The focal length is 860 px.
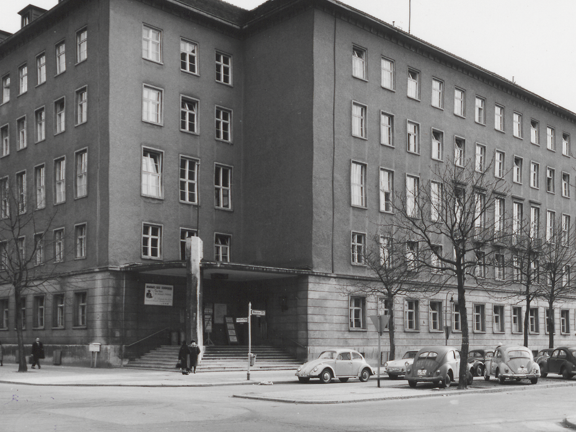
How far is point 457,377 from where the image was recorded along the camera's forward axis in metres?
31.7

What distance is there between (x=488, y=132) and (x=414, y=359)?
31.5 meters

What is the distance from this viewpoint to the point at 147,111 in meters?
44.9

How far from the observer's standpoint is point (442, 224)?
49268mm

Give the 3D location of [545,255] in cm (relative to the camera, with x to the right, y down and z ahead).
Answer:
(1537, 236, 5107)

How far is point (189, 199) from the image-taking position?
4668cm

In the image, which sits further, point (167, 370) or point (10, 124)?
point (10, 124)

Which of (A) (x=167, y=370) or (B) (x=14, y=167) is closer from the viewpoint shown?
(A) (x=167, y=370)

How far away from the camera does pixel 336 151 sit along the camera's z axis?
46.7m

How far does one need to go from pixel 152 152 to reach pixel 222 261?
7.58 meters

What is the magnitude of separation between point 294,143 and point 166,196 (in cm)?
743

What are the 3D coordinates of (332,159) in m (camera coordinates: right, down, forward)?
(2.39, -3.06, 46.39)

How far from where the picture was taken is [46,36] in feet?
163

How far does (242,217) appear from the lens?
4938 cm

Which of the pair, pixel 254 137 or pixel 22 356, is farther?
pixel 254 137

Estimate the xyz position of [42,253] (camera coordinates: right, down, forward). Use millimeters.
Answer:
(-13777, 2082, 48252)

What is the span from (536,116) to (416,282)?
73.6ft

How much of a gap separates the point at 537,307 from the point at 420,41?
74.0ft

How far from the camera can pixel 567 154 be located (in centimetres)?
6764

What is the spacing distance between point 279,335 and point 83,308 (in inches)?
403

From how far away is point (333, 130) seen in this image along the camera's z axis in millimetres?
46620
